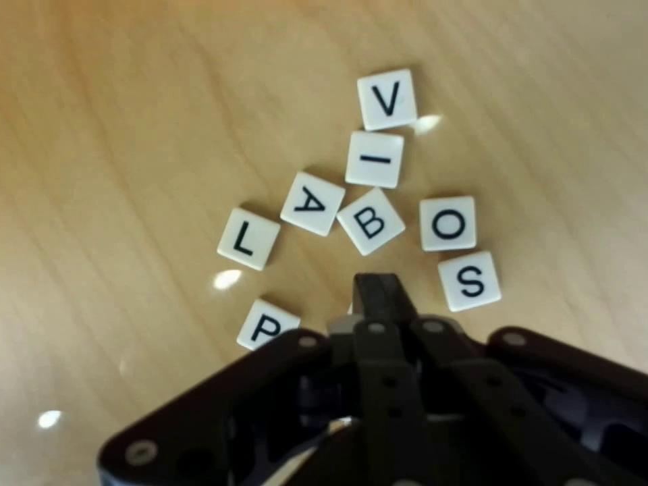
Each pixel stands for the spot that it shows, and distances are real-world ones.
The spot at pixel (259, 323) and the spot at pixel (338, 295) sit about 1.2in from each other.
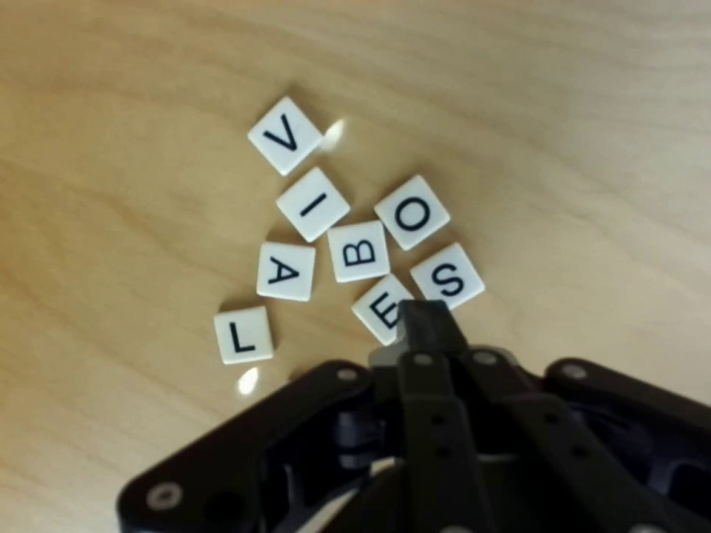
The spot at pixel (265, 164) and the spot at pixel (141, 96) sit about 1.9in from each other.
